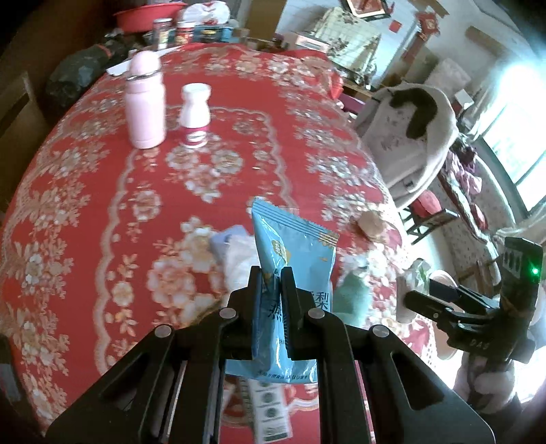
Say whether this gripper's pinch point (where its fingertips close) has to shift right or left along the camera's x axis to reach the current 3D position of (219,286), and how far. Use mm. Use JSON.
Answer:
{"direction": "left", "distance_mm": 59}

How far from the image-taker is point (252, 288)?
9.3 centimetres

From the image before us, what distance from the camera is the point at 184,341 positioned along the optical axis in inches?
2.47

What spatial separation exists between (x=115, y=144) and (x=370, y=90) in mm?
3272

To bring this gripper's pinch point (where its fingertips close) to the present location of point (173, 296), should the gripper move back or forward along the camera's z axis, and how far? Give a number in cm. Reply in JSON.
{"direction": "forward", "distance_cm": 7.9}

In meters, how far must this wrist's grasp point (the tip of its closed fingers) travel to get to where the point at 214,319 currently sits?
0.062

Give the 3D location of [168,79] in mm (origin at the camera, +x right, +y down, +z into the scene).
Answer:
(-294, -417, 451)

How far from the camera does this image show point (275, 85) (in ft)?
1.856

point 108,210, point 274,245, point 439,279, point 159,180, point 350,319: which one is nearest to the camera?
point 274,245

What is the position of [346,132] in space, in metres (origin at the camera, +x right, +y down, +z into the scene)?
(0.215, -0.255, 0.524)

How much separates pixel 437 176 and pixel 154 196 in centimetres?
270.2

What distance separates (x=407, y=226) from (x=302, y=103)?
1463 mm

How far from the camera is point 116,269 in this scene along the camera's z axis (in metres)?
0.201

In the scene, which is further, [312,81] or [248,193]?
[312,81]

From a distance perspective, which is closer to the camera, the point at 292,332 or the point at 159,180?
the point at 292,332

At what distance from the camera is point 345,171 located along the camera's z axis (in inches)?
16.37

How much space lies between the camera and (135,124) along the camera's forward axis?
256mm

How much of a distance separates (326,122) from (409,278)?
47.8 centimetres

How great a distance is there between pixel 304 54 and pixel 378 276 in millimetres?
777

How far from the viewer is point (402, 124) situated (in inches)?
28.80

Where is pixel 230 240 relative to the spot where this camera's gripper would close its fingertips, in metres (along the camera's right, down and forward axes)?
(-0.044, -0.015, 0.102)

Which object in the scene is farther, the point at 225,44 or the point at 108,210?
the point at 225,44

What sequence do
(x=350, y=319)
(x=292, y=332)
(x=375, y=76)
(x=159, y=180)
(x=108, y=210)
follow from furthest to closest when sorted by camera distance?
(x=375, y=76)
(x=159, y=180)
(x=108, y=210)
(x=350, y=319)
(x=292, y=332)

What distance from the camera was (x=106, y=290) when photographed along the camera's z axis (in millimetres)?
184

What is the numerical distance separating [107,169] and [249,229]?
10.22 inches

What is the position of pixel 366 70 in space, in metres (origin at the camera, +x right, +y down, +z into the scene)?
(1.323, -2.098, 2.093)

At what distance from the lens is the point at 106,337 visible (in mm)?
157
